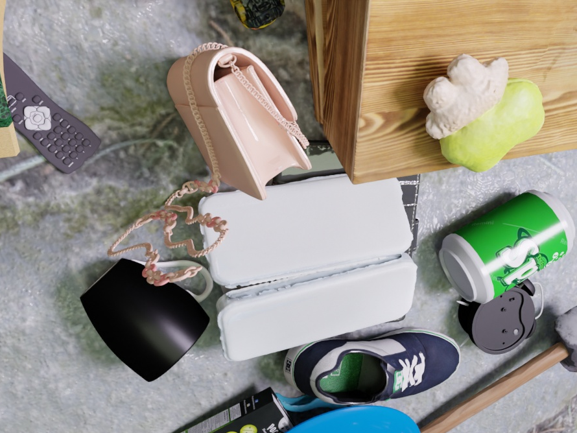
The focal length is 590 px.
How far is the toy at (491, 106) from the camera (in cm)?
47.7
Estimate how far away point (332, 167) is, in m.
0.631
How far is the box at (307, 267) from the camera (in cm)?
59.1
